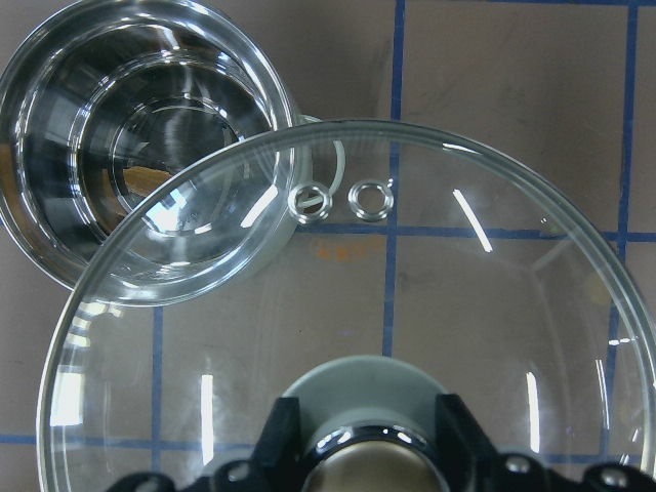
The surface at (x=239, y=477) lies at roughly 10.6 cm from the camera.
The Euclidean distance from the surface at (x=239, y=477) to the surface at (x=290, y=451) measures 1.9 cm.
The distance between the camera and the surface at (x=89, y=68) comes out to 39.7 cm.
The surface at (x=540, y=153) has a depth from the camera of 48.1 cm.
The distance from the camera to the surface at (x=290, y=451) is 12.3 cm.
The camera is separated from the surface at (x=449, y=257) by 47.1 cm.
